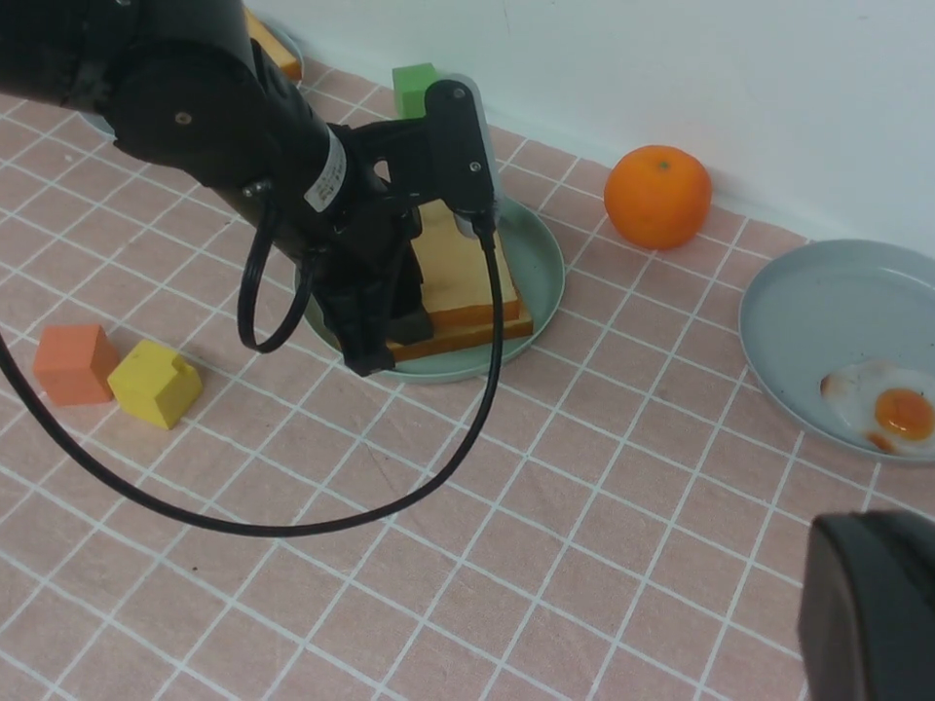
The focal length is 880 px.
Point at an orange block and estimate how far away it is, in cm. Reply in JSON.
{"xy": [75, 356], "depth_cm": 54.3}
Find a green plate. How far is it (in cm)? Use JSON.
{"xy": [530, 244], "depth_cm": 65.7}
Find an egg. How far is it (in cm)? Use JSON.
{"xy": [902, 412], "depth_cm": 56.6}
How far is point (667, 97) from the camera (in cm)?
66.8
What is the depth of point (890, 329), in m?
0.619
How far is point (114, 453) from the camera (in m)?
0.547
